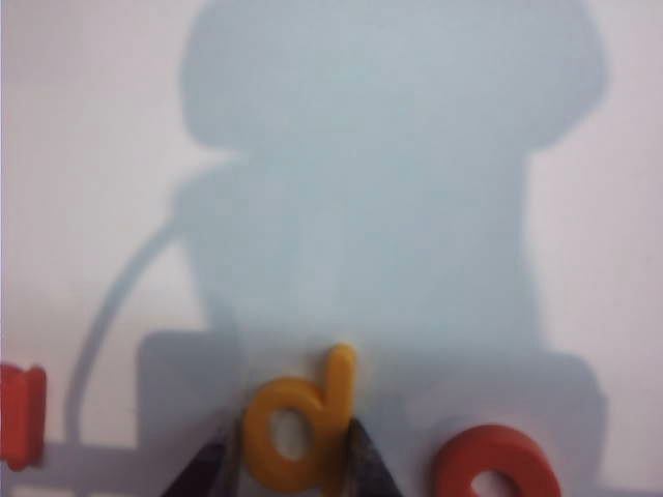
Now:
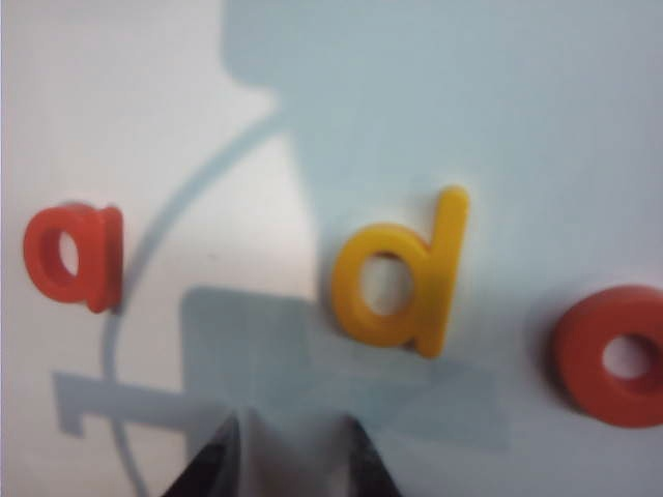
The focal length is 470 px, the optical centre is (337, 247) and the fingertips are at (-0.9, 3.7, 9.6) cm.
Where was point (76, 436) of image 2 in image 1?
out of view
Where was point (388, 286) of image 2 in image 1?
[292, 435]
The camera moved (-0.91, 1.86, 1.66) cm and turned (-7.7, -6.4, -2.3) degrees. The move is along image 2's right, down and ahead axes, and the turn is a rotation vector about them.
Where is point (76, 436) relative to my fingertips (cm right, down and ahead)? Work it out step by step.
Same point in image 1: out of view, so can't triangulate
Depth ≈ 12.0 cm
Right of the camera = (x - centre x) * depth / focal length = (76 - 337) * 12.0 / 470 = -6.7 cm
Down from the camera = (y - centre y) * depth / focal length = (436 - 247) * 12.0 / 470 = 4.8 cm
Offset = (right, down, depth) - fingertips = (-6.7, 4.8, 12.0) - (-0.9, 3.7, 9.6) = (-5.8, 1.1, 2.4) cm
Would closing now pinch that exact spot? no
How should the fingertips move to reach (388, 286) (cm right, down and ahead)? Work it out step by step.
Same point in image 1: (292, 435)
Lens distortion: small
Corrected for the turn = (292, 435) rotated by (7.7, 6.4, 2.3) degrees = (340, 363)
Disparity in y = 363 - 286 = 77 px
Pixels from centre = 363 - 247 = 116 px
Depth = (focal length * move down - pixels from centre * move ahead) / disparity = (470 * 1.86 - 116 * 1.66) / 77 = (874.2 - 192.56) / 77 = 681.64 / 77 = 8.9 cm
Right of the camera = (x - centre x) * depth / focal length = (388 - 337) * 8.9 / 470 = 1.0 cm
Down from the camera = (y - centre y) * depth / focal length = (286 - 247) * 8.9 / 470 = 0.7 cm
Offset = (right, down, depth) - fingertips = (1.0, 0.7, 8.9) - (-0.9, 3.7, 9.6) = (1.9, -3.0, -0.7) cm
Would closing now pinch that exact spot? no
